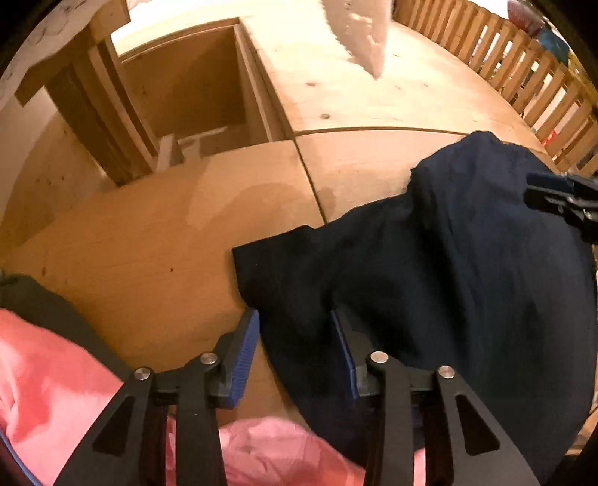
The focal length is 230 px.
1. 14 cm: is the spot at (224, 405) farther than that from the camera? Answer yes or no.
No.
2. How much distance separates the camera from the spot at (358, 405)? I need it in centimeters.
Approx. 6.2 cm.
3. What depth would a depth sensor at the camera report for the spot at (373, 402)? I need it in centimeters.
Approx. 6.2 cm.
